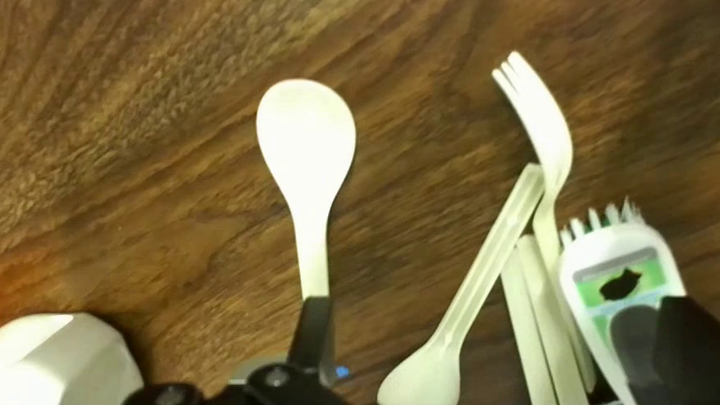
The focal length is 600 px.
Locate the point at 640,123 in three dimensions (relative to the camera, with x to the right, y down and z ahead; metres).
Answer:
(0.100, -0.028, 0.213)

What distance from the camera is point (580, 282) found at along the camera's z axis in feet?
0.695

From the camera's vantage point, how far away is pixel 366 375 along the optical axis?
10.99 inches

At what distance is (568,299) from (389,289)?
76 millimetres

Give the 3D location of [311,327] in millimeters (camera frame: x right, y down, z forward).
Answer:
(-11, 29, 136)

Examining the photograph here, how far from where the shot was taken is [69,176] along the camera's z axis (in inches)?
10.18

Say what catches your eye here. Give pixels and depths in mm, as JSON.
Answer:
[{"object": "fork", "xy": [552, 133], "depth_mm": 206}, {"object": "white bristled brush", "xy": [622, 268], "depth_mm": 207}, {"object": "pale spoon", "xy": [306, 137], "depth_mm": 223}]

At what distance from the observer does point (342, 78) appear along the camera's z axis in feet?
0.732

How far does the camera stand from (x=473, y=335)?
26.1cm

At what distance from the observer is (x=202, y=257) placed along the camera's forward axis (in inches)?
10.44

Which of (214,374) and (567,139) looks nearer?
(567,139)

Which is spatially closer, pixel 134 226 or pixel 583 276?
pixel 583 276

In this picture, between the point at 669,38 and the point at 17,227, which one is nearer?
the point at 669,38

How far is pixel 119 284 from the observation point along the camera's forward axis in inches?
10.97

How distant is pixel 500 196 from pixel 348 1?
91 millimetres

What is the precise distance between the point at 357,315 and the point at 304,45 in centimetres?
11.7

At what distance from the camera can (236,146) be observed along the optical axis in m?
0.241

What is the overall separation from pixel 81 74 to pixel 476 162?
15.5 centimetres
